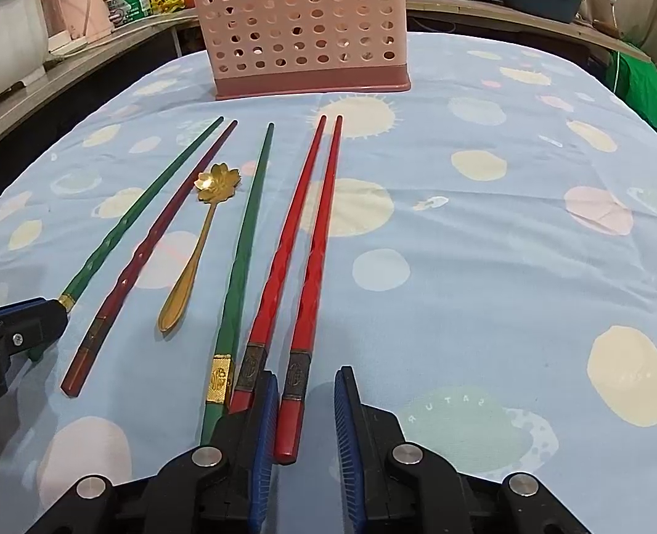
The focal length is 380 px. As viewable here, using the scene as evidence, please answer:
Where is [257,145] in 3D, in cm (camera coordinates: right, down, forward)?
(-4.9, -8.6, 25.8)

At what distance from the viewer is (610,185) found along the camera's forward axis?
0.655ft

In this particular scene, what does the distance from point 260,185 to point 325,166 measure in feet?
0.135

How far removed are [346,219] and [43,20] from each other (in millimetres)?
643

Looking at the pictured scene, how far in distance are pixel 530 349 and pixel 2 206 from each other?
1.399 ft

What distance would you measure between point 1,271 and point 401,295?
0.262m

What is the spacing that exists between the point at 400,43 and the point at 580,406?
30.2 cm

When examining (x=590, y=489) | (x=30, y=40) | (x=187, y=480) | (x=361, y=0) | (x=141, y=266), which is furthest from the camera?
(x=30, y=40)

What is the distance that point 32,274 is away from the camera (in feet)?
0.618

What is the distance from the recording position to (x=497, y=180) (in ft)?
0.675

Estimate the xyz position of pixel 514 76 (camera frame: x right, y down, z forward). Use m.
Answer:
(0.205, -0.210, 0.346)

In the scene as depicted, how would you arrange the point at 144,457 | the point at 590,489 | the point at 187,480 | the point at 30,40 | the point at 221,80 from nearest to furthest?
the point at 187,480
the point at 590,489
the point at 144,457
the point at 221,80
the point at 30,40

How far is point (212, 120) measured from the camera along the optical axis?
0.990 feet

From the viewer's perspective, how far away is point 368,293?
157 mm

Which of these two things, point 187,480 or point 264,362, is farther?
point 264,362

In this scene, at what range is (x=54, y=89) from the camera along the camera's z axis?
1.207ft

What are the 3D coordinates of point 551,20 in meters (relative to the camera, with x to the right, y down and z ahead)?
(0.538, -0.592, 0.653)

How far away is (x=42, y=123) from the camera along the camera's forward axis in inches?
21.55

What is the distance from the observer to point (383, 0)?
0.258m

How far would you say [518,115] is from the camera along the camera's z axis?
0.880 ft

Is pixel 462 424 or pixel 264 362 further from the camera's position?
pixel 264 362

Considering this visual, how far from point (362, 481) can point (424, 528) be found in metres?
0.019

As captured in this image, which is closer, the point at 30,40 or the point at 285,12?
the point at 285,12
